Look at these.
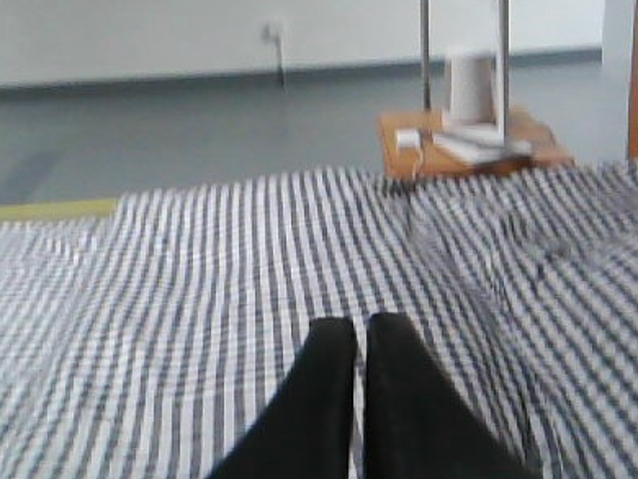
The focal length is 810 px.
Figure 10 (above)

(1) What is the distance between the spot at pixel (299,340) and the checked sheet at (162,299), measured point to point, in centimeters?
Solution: 24.7 cm
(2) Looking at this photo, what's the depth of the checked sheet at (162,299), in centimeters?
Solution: 108.5 cm
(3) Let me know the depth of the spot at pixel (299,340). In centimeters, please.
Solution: 92.2 cm
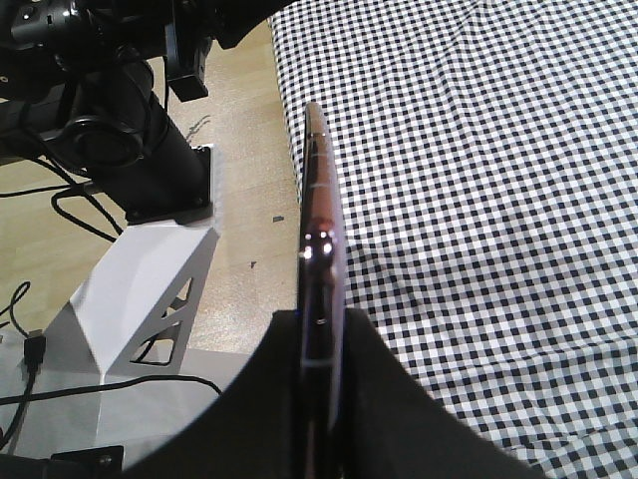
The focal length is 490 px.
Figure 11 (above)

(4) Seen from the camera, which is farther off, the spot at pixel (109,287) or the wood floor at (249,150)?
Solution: the wood floor at (249,150)
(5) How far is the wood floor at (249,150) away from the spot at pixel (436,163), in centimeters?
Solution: 92.6 cm
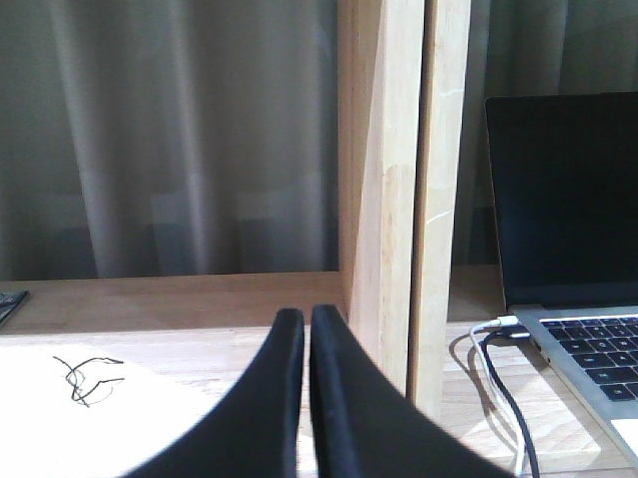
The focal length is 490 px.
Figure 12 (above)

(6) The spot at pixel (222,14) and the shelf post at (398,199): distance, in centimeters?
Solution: 39.9 cm
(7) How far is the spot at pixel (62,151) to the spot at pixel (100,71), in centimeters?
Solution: 11.2 cm
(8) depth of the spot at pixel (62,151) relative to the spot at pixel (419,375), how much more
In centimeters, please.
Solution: 30.5 cm
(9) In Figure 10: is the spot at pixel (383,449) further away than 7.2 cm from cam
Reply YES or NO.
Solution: YES
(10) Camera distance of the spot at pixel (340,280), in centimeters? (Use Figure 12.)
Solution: 58.3 cm
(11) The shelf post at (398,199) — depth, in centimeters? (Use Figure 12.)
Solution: 26.1 cm
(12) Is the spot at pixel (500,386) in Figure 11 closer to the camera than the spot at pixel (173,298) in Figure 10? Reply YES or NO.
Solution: YES
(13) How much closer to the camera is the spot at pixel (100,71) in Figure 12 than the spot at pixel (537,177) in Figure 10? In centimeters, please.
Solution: 89.3 cm
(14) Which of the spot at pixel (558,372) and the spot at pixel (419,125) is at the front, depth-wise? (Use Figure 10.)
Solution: the spot at pixel (558,372)
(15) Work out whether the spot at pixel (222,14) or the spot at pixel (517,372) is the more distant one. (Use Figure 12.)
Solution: the spot at pixel (222,14)
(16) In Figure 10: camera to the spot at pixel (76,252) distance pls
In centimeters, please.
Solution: 140.3 cm
